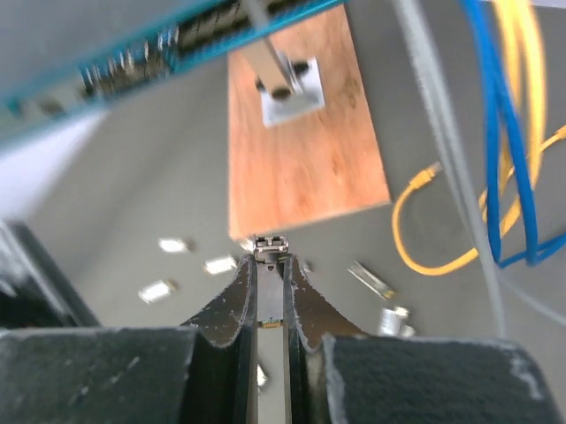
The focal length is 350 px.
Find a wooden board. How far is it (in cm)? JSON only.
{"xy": [311, 168], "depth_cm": 47.6}
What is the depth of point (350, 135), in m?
0.47
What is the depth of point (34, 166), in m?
0.77
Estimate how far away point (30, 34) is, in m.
0.27
